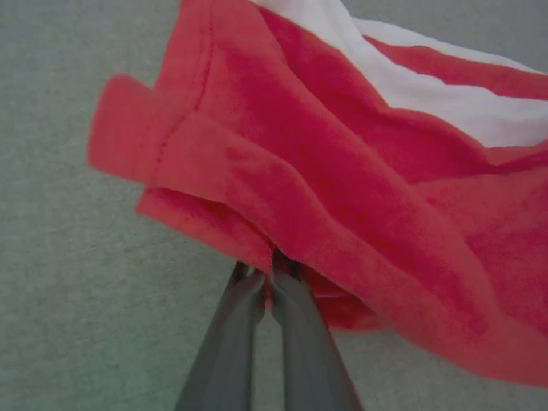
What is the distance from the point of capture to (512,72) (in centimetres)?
15.4

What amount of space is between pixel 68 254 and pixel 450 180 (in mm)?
165

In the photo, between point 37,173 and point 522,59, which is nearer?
point 37,173

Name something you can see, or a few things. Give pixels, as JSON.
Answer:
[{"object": "garment", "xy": [347, 188]}]

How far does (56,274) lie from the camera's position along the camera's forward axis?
105mm

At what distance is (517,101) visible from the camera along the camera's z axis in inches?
5.88

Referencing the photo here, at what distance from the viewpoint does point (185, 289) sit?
4.34 inches

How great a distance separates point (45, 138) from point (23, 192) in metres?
0.024

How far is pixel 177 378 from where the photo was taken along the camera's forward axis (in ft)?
0.338

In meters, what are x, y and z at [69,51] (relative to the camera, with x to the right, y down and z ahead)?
(-0.099, -0.074, 0.131)

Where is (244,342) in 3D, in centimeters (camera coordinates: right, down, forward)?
(-0.7, 3.0, 6.3)

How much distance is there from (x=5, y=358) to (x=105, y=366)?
3.5 centimetres

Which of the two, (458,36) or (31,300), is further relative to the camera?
(458,36)

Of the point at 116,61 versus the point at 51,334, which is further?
the point at 116,61

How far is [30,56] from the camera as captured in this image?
0.127m

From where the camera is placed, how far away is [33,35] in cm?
13.1

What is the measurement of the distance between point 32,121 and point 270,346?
13.8 cm

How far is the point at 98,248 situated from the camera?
109 millimetres
